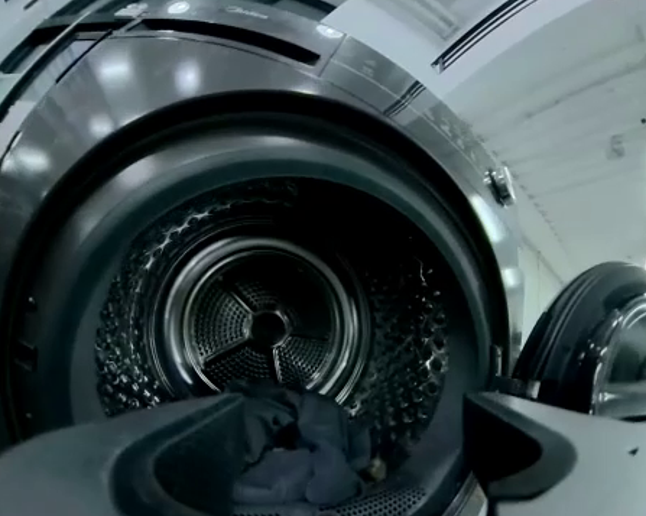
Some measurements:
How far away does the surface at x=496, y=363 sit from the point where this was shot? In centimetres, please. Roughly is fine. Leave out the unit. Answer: 19
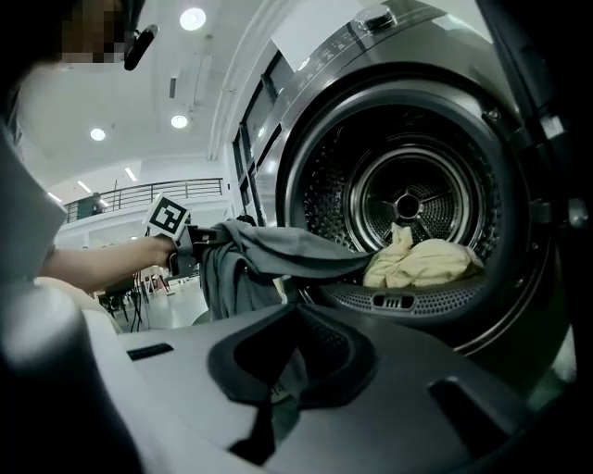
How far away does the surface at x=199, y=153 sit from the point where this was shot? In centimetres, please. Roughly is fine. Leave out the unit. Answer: 493
